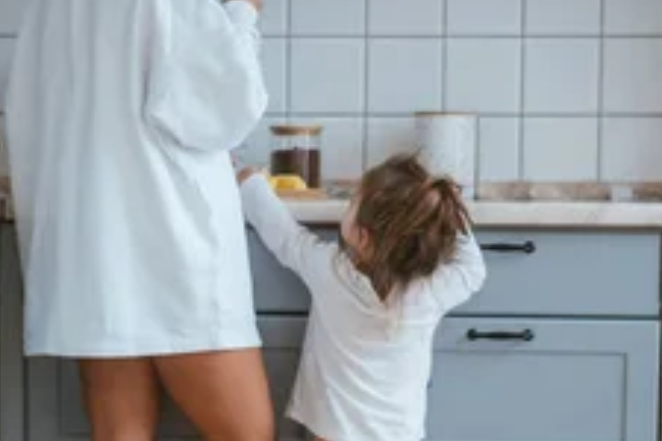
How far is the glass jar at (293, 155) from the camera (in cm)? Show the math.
Opposite edges: (308, 123), (308, 188)
Physical size ≈ 12.4 cm
Size in pixels = 188 - 123 = 65 px
Focal length ≈ 2310 px
Distance = focal length * physical size / size in pixels = 2310 * 12.4 / 65 = 440.7 cm
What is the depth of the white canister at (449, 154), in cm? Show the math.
Opposite edges: (466, 113), (466, 197)
Physical size ≈ 16.3 cm
Size in pixels = 197 - 113 = 84 px
Distance = focal length * physical size / size in pixels = 2310 * 16.3 / 84 = 448.2 cm
